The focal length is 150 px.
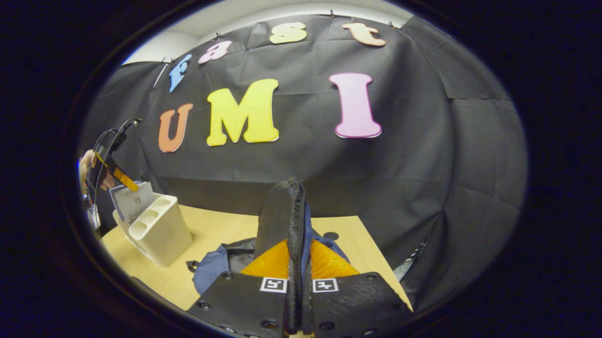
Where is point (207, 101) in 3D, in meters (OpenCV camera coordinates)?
(-0.444, -0.449, 0.552)

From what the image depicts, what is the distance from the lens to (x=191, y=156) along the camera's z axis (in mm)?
628

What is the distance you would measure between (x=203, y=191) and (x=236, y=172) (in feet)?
0.794

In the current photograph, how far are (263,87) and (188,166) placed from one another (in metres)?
0.562

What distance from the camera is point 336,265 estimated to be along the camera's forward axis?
0.085 meters

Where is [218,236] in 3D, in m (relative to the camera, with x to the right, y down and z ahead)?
(-0.314, 0.238, 0.512)

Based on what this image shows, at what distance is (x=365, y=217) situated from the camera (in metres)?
0.624

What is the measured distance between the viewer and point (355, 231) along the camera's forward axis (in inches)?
22.16

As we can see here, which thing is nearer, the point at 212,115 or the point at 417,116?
the point at 417,116

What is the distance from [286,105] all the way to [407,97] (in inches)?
20.26

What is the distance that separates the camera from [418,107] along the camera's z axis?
16.68 inches

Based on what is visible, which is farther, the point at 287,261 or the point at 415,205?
the point at 415,205

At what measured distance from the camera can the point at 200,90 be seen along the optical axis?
53.4cm

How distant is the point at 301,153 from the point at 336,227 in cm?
36.4

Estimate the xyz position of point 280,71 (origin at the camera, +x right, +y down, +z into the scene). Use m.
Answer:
(-0.078, -0.542, 0.492)

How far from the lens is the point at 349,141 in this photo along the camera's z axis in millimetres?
534

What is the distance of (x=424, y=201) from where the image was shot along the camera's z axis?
1.746 feet

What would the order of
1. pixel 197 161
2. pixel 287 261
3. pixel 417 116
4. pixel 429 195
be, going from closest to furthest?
1. pixel 287 261
2. pixel 417 116
3. pixel 429 195
4. pixel 197 161

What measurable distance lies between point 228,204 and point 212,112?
0.502 m

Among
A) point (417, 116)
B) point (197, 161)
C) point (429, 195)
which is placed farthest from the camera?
point (197, 161)

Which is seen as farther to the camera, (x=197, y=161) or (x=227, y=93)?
(x=197, y=161)

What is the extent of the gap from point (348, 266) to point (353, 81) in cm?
66.0

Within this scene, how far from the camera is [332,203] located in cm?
63.1
